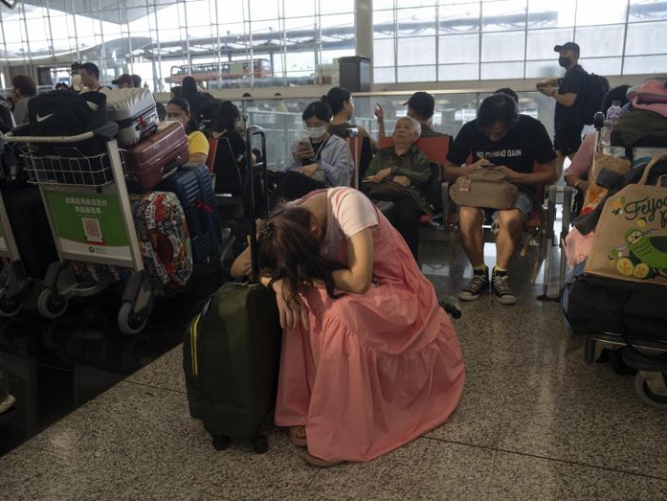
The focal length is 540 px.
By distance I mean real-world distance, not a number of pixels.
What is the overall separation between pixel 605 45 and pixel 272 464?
13.8 m

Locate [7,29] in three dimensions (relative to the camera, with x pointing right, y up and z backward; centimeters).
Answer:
(-1203, 815, -1968)

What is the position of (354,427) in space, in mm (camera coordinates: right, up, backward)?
(73, -619, -1884)

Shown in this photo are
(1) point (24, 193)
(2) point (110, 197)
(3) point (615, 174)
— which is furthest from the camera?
(1) point (24, 193)

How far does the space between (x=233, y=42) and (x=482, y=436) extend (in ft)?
54.8

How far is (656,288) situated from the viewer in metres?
1.94

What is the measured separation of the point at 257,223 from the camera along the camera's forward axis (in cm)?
221

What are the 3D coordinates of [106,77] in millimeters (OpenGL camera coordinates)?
(-7943, 6064, -18740)

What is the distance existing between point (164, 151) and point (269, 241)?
169cm

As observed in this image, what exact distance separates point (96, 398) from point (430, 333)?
1.51m

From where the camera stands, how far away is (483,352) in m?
2.73

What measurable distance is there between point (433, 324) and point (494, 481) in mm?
621

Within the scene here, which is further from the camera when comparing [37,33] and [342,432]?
[37,33]

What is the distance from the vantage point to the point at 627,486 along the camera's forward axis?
1738 mm

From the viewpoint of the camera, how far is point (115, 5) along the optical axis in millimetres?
17906

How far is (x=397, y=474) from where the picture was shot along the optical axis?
6.04 feet

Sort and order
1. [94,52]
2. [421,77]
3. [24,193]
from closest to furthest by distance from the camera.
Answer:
[24,193]
[421,77]
[94,52]

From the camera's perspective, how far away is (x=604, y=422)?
2.09 metres

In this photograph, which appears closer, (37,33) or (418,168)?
(418,168)

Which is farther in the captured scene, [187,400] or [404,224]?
[404,224]

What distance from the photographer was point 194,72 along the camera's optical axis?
17.3 metres

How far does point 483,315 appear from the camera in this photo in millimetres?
3198

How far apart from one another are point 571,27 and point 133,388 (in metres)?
13.6
